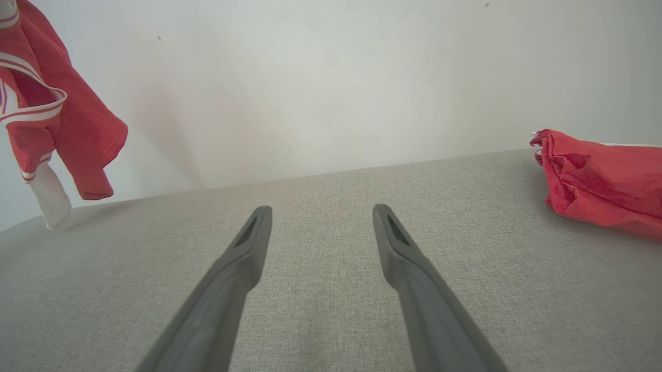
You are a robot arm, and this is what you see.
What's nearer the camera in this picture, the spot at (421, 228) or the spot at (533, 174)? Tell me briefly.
The spot at (421, 228), it seems.
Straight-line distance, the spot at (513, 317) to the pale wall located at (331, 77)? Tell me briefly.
About 453 mm apart.
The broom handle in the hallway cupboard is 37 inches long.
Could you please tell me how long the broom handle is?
37 inches
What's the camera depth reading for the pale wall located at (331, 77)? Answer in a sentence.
I'd say 467 mm.
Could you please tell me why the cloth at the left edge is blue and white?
The cloth at the left is actually red and white, not blue and white.
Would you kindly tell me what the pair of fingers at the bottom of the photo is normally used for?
They are normally used for gripping and picking up objects.
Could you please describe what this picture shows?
Two dark gripper fingers reach over a plain grey fabric-like surface in front of a pale wall, with red and white cloth at the left and a red fabric-like item at the right.
